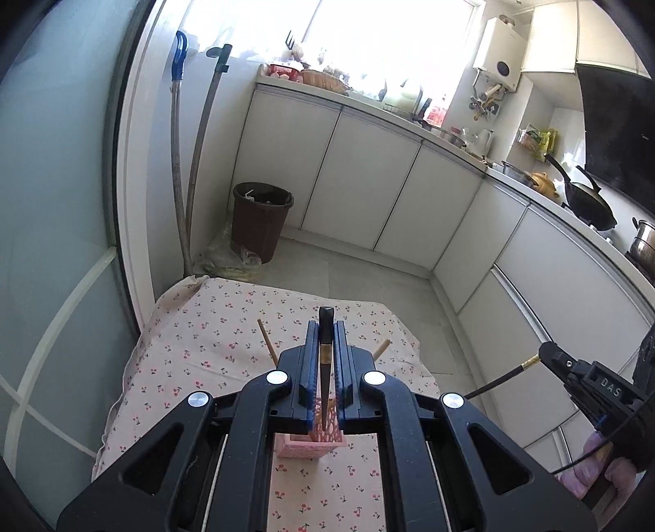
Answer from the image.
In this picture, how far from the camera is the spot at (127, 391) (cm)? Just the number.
27.1
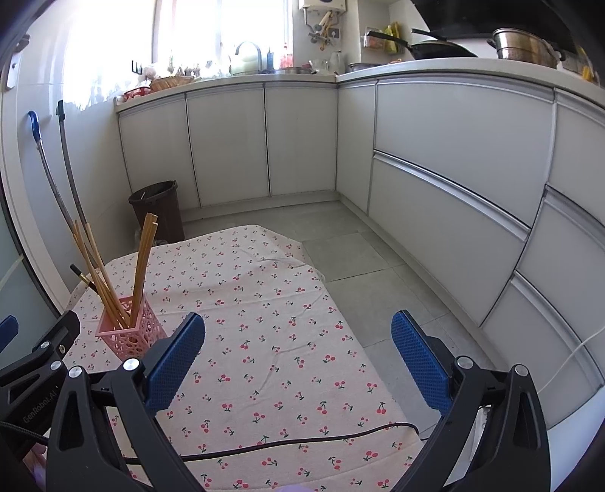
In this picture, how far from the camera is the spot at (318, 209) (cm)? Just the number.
134.6
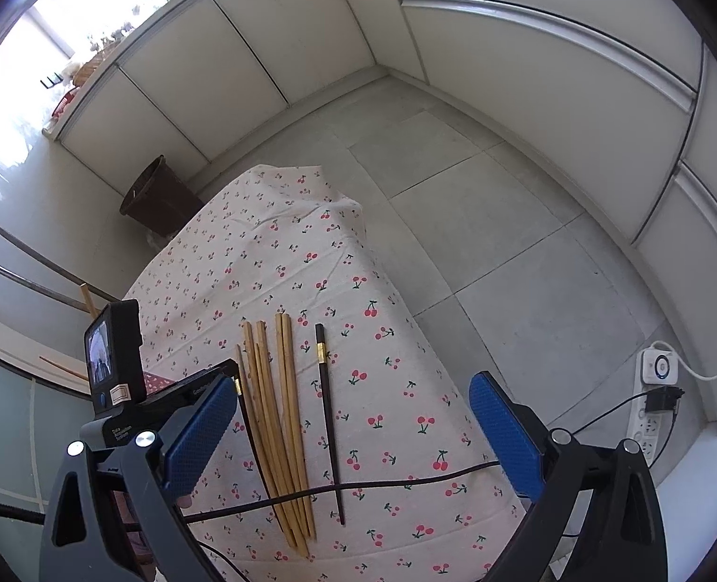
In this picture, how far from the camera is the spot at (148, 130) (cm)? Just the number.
76.3
